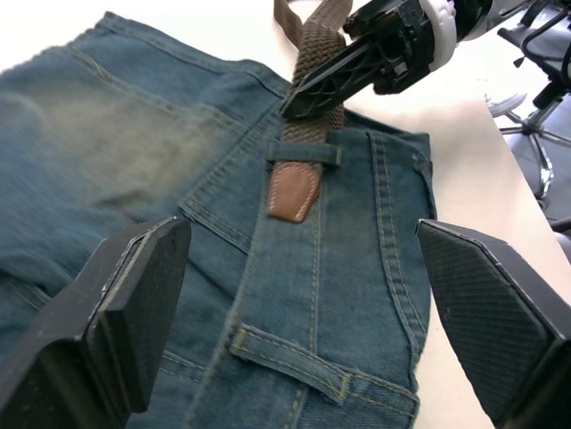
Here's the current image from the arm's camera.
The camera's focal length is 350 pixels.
the spot at (57,192) depth (from camera) - 0.22 metres
point-to-point distance the spot at (285,234)–the spot at (253,139) - 0.08 metres
farther target (the spot at (162,140), the spot at (421,306)) - The spot at (162,140)
3D distance between the spot at (467,197) and the spot at (162,140) - 0.23 metres
the spot at (421,306) to the spot at (57,192) straight line - 0.23 metres
lens-to-spot at (285,234) distance - 0.21 metres
viewer distance to the spot at (253,139) - 0.26 metres
